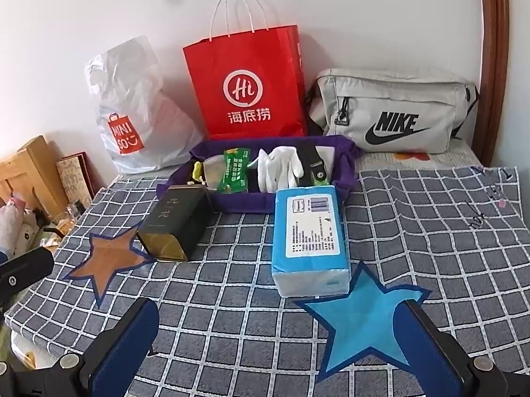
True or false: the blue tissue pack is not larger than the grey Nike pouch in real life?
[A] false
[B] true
B
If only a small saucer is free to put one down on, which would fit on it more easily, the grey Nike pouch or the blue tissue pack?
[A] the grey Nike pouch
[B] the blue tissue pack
B
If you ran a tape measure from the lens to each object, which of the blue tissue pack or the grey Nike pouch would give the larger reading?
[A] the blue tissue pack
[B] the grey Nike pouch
B
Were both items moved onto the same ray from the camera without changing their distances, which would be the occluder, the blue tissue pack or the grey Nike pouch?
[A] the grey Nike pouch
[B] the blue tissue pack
B
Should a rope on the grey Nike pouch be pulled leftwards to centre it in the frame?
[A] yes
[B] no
A
